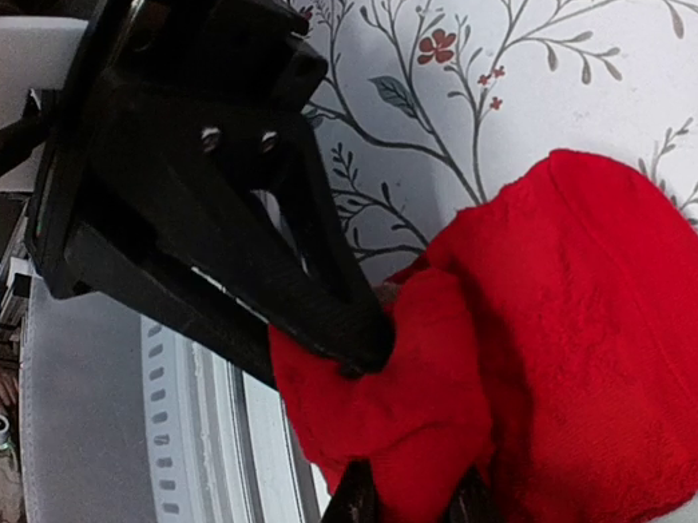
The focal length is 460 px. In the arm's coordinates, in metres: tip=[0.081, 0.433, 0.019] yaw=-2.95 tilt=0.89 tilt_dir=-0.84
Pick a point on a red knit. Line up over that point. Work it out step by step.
Red knit: at (575, 355)
Spot straight below the gripper: (413, 477)
Offset right in the image ≈ 0.036 m
Offset up in the image ≈ 0.026 m
Image right, in the arm's axes = (cos(yaw), sin(yaw)) = (cos(-2.95), sin(-2.95)) = (-0.982, -0.190)
Image up, in the arm's axes = (-sin(yaw), cos(yaw)) = (0.190, -0.982)
Move = offset right * image right + offset up * image up = 0.036 * (-0.982, -0.190) + 0.026 * (0.190, -0.982) = (-0.030, -0.032) m
Goal = tip + move = (0.081, 0.433) + (-0.030, -0.032) = (0.051, 0.401) m
Distance to move = sqrt((-0.030)^2 + (-0.032)^2) = 0.044 m
Lined up already (within 0.02 m)? 0.044 >= 0.02, so no
